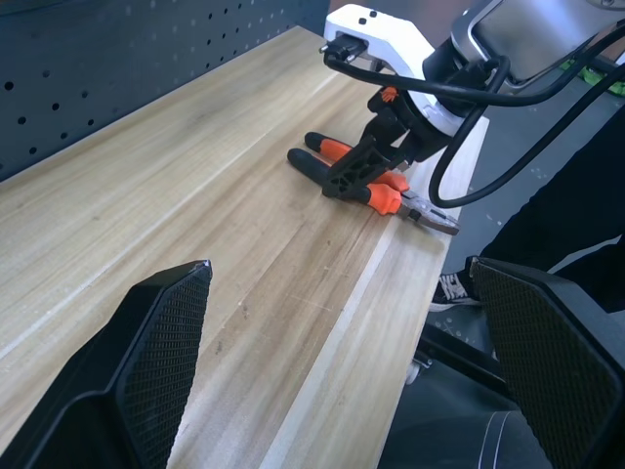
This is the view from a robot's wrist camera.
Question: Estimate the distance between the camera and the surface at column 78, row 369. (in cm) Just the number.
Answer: 6.0

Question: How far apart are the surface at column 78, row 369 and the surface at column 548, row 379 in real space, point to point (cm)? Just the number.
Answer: 8.2

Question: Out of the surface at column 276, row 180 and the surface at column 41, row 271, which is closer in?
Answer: surface at column 41, row 271

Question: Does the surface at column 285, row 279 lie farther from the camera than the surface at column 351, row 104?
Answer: Nope.

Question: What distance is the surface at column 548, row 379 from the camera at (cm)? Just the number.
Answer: 7.1

